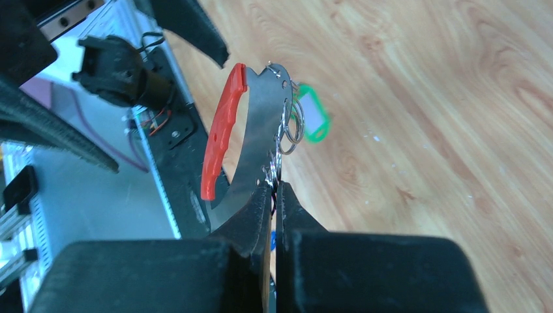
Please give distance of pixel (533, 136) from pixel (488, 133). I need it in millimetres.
37 millimetres
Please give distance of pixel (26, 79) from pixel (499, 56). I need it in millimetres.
412 millimetres
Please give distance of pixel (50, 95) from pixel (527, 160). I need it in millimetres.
897 millimetres
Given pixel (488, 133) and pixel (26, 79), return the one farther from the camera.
pixel (488, 133)
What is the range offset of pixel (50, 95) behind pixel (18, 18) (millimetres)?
536 millimetres
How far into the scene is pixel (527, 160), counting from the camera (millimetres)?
279 millimetres
